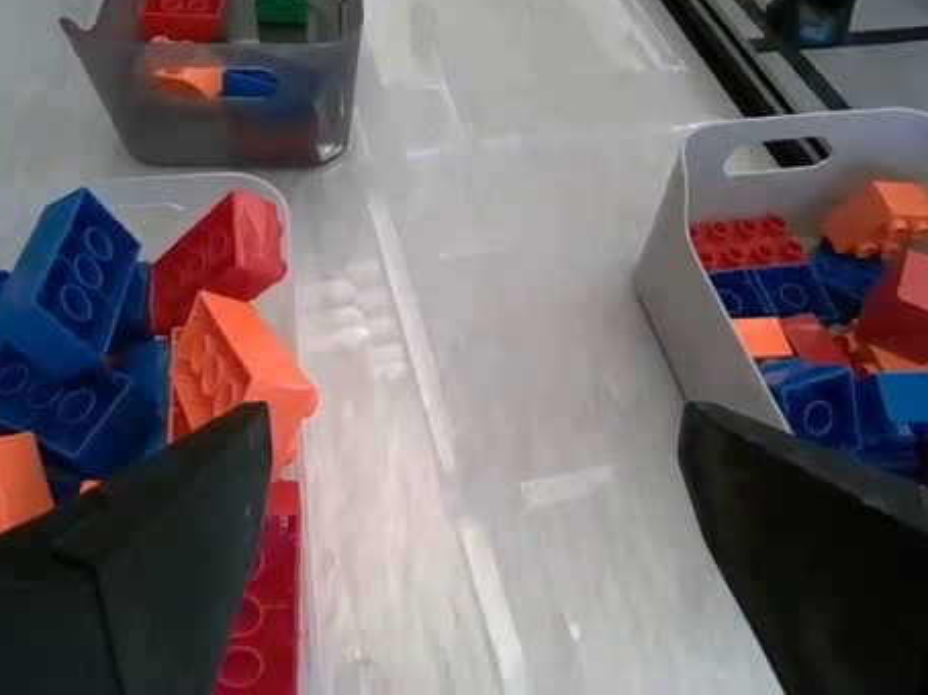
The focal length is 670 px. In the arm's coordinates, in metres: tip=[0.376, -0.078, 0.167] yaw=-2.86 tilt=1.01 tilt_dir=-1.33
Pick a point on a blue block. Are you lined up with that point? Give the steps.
Blue block: at (54, 313)
Going straight down, the gripper lands at: (408, 655)
Gap right in the image ≈ -0.124 m
Gap up in the image ≈ 0.085 m
Image right, in the arm's axes = (cos(yaw), sin(yaw)) = (cos(-2.86), sin(-2.86)) = (-0.961, -0.278)
Image up, in the arm's axes = (-sin(yaw), cos(yaw)) = (0.278, -0.961)
Move = gap right · image right + gap up · image up = -0.124 · (-0.961, -0.278) + 0.085 · (0.278, -0.961) = (0.143, -0.047) m
Target = tip + move = (0.376, -0.078) + (0.143, -0.047) = (0.519, -0.125) m
Length of the move = √(0.143² + (-0.047)²) = 0.151 m
Lined up (within 0.02 m)? 0.151 ≥ 0.02, so no
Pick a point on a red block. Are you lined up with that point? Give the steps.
Red block: at (922, 307)
Going straight down, the gripper lands at: (408, 655)
Gap right in the image ≈ 0.201 m
Gap up in the image ≈ 0.117 m
Image right, in the arm's axes = (cos(yaw), sin(yaw)) = (cos(-2.86), sin(-2.86)) = (-0.961, -0.278)
Image up, in the arm's axes = (-sin(yaw), cos(yaw)) = (0.278, -0.961)
Move = gap right · image right + gap up · image up = 0.201 · (-0.961, -0.278) + 0.117 · (0.278, -0.961) = (-0.161, -0.168) m
Target = tip + move = (0.376, -0.078) + (-0.161, -0.168) = (0.215, -0.246) m
Length of the move = √((-0.161)² + (-0.168)²) = 0.233 m
Lined up (within 0.02 m)? 0.233 ≥ 0.02, so no
